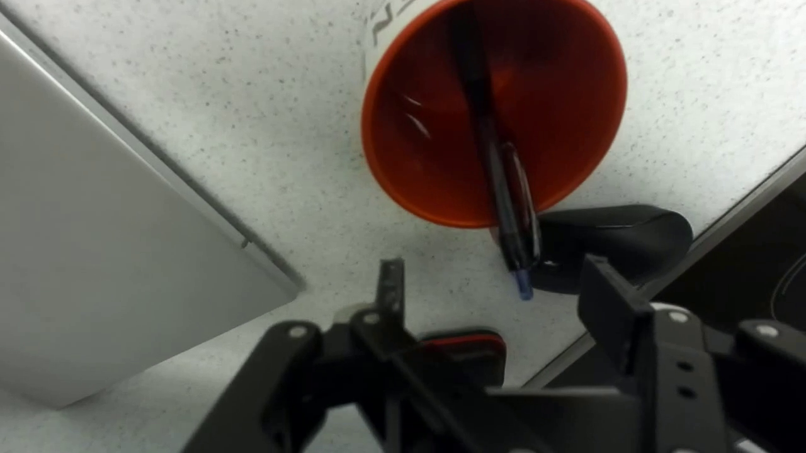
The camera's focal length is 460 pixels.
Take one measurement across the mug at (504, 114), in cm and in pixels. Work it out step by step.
Actual size ≈ 8.0 cm
Edges: (361, 114), (622, 114)
Size in pixels = 622 − 361 = 261 px
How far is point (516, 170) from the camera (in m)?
0.166
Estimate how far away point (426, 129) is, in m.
0.216
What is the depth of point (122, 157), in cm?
22.7
